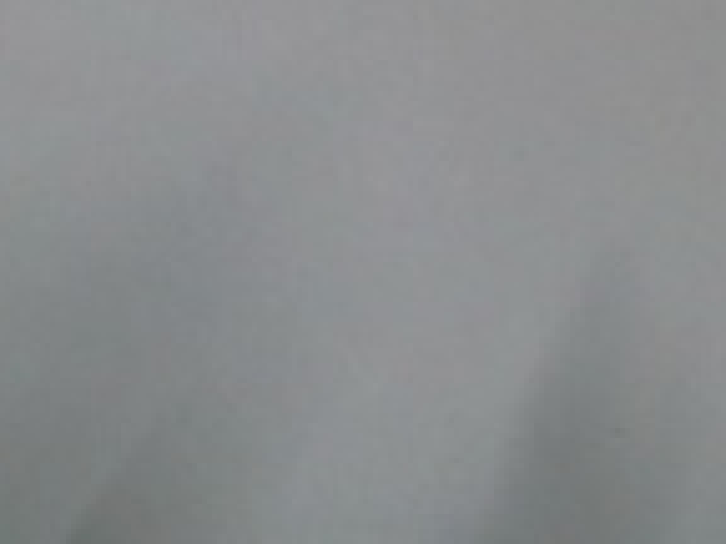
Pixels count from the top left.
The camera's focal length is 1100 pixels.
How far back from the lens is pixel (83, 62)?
In camera coordinates, pixel (83, 62) has a depth of 6.7 inches.
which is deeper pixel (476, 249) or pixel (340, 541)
Ranking pixel (476, 249) and pixel (340, 541) by depth, the farther comes out as pixel (476, 249).
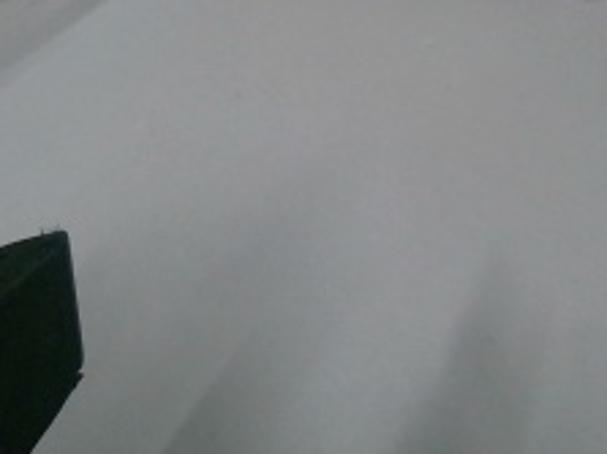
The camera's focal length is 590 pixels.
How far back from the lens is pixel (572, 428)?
In camera coordinates, pixel (572, 428) has a depth of 5.3 inches.
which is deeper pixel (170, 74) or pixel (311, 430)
Ranking pixel (170, 74) and pixel (311, 430) by depth, the farther comes out as pixel (170, 74).
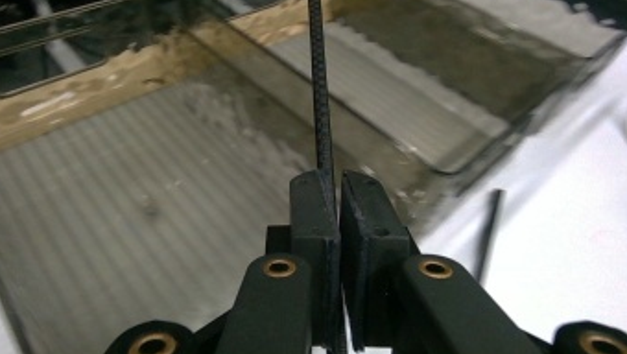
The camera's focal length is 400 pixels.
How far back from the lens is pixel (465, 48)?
In camera coordinates, pixel (465, 48) has a depth of 13.6 inches.
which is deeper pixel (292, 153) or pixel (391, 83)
Ranking pixel (292, 153) and pixel (391, 83) by depth, the farther comes out as pixel (391, 83).
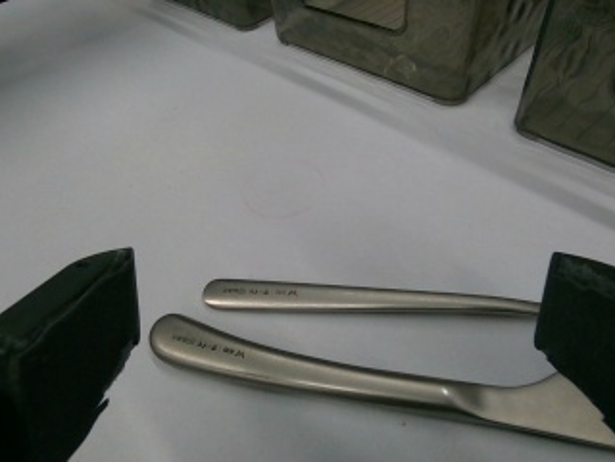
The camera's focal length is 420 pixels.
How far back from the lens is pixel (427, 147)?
In camera coordinates, pixel (427, 147) has a depth of 8.1 inches.
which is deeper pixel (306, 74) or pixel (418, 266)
Ranking pixel (306, 74) and pixel (418, 266) by depth, the farther comes out as pixel (306, 74).
